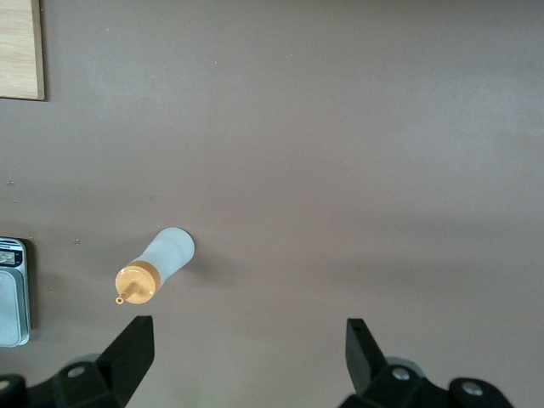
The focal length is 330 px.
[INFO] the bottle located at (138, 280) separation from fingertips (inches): 12
